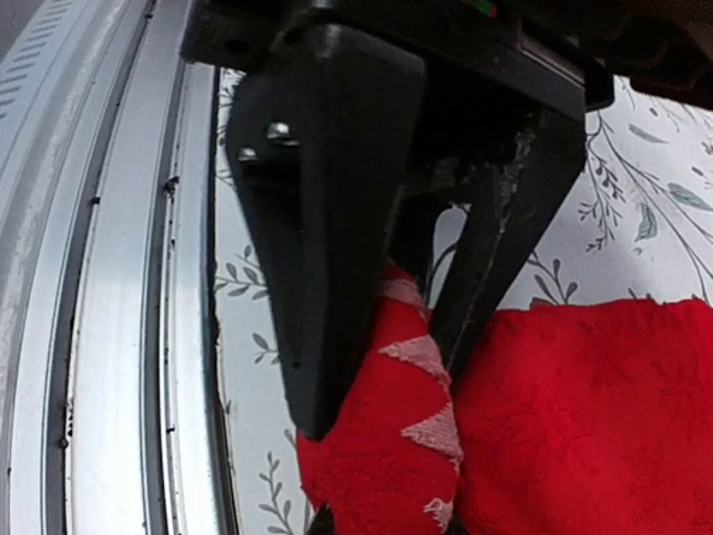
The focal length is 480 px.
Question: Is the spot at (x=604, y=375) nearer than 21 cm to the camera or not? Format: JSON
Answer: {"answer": true}

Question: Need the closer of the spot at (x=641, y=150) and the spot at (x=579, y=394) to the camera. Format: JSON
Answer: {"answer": "spot at (x=579, y=394)"}

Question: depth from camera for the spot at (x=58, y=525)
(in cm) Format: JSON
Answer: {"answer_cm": 9.4}

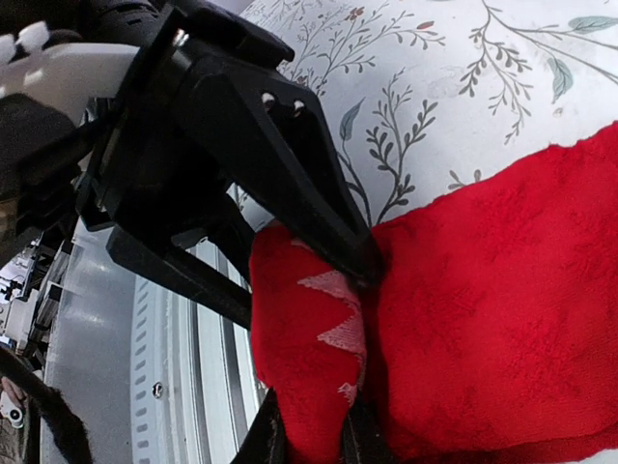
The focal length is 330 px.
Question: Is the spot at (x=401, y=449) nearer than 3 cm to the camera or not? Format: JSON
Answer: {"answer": false}

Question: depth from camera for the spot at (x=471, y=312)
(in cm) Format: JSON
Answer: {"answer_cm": 7.8}

